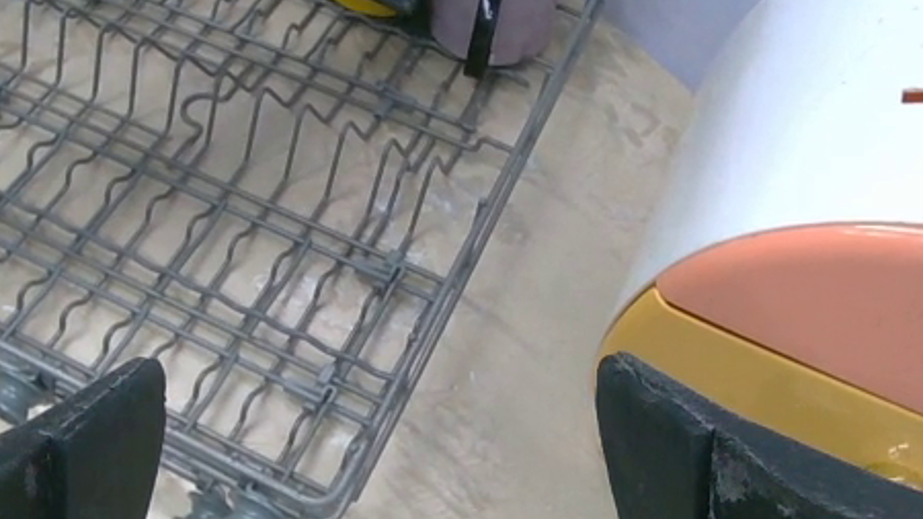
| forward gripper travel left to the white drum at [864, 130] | 0.115 metres |
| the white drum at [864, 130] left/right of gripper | right |
